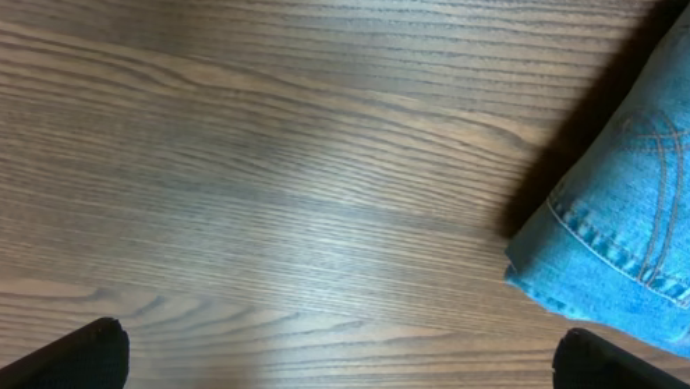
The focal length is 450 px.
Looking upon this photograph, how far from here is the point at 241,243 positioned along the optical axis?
296 mm

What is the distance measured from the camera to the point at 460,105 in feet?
0.872

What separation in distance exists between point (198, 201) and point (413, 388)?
0.746 ft

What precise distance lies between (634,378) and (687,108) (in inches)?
8.19

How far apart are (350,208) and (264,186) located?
56 millimetres

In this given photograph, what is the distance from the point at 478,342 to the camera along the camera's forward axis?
35.0 centimetres

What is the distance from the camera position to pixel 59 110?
25.0 centimetres

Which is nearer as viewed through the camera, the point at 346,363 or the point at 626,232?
the point at 626,232

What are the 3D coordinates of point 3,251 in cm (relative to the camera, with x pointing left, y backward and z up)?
(21.8, -28.6, -3.6)

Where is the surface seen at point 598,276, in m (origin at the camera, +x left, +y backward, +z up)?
(-0.138, -0.247, -0.045)

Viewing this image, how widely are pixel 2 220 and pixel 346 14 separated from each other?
9.57 inches

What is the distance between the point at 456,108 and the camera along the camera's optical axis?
0.266m

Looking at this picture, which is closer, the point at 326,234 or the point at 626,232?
the point at 626,232

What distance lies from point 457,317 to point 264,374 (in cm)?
15.3

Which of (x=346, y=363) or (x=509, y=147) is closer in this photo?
(x=509, y=147)

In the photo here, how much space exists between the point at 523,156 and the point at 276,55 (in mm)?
163

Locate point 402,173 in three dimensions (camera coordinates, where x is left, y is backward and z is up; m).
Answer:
(-0.035, -0.282, 0.013)

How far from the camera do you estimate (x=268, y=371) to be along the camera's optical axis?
0.347 metres

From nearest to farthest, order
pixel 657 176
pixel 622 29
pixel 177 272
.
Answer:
pixel 657 176, pixel 622 29, pixel 177 272

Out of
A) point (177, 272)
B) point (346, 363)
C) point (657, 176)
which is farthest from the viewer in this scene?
point (346, 363)

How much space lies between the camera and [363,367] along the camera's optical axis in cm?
35.2

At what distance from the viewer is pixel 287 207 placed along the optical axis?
0.940ft

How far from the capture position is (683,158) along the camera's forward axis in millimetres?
223
